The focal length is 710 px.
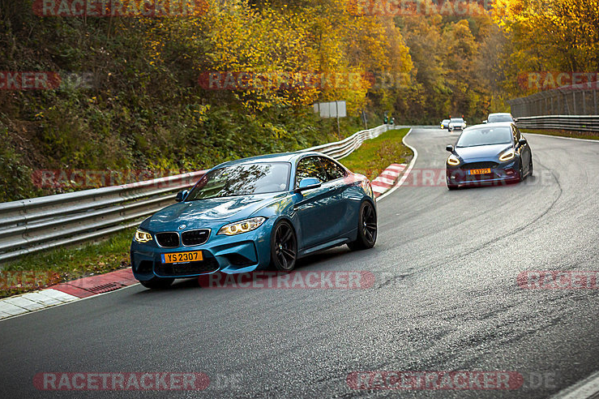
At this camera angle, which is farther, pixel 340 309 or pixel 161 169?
pixel 161 169

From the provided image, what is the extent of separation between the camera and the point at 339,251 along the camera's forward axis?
10.9m

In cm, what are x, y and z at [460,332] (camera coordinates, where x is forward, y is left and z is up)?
(553, -126, -103)

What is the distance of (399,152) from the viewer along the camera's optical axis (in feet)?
108

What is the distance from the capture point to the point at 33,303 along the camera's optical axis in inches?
342

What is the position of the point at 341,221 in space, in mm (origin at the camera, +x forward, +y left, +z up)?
(10296, -611, -323)

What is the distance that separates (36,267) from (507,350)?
7.47 m

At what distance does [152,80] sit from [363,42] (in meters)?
32.6

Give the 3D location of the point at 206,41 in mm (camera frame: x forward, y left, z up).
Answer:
(24625, 3230, 5464)

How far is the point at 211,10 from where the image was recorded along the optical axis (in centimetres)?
2486

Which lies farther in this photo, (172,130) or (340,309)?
(172,130)

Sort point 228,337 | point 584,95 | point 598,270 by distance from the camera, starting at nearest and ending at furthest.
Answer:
1. point 228,337
2. point 598,270
3. point 584,95

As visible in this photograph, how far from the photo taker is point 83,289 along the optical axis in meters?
9.46

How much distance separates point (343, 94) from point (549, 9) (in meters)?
14.3

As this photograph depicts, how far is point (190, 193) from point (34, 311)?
9.24 feet

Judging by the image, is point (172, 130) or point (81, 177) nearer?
point (81, 177)

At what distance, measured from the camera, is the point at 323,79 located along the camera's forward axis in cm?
3864

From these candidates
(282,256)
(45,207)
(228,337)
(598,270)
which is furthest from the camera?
(45,207)

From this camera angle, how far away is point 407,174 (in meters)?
23.1

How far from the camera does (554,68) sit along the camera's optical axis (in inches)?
2365

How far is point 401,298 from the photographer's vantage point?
6983 millimetres

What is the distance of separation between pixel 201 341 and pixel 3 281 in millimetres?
4845

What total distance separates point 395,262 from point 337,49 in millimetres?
34748
